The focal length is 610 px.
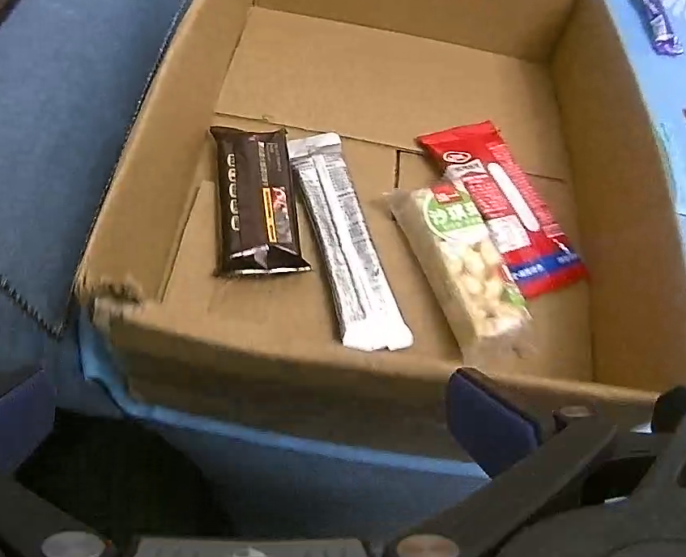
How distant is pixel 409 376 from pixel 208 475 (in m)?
0.17

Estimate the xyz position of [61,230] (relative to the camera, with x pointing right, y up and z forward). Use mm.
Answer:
(-138, 22, 272)

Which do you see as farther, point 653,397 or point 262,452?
point 262,452

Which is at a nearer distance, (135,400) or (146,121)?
(146,121)

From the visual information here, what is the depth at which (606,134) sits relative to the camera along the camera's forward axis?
1.197 feet

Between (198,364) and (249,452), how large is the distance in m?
0.10

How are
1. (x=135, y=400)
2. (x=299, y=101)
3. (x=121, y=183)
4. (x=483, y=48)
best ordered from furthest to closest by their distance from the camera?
(x=483, y=48) > (x=299, y=101) > (x=135, y=400) > (x=121, y=183)

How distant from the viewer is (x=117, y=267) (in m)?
0.25

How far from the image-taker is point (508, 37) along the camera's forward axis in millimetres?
456

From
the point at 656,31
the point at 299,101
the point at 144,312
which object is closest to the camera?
the point at 144,312

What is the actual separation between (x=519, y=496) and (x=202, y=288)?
27.9cm

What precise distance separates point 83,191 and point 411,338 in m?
0.19

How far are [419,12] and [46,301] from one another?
0.36 meters

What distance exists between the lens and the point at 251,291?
33.7 cm

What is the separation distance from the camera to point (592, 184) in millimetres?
378

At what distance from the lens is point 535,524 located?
68 mm

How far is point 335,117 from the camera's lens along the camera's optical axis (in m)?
0.41

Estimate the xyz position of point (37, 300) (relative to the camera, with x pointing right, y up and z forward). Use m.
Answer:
(-0.142, -0.012, 0.257)

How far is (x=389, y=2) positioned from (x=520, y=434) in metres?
0.42

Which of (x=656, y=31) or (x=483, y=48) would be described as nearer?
(x=483, y=48)

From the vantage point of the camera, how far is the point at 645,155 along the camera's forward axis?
315mm

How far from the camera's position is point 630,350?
30.2 cm

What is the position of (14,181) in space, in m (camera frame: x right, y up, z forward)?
(-0.149, 0.043, 0.244)
